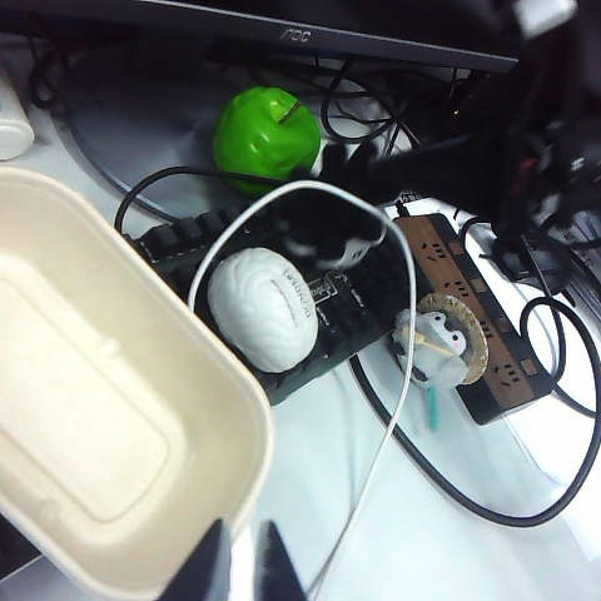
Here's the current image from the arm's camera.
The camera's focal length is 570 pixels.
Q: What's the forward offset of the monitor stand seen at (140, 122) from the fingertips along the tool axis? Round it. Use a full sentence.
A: The approach-axis offset between the TCP and the monitor stand is 39 centimetres.
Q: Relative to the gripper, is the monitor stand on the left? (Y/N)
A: Y.
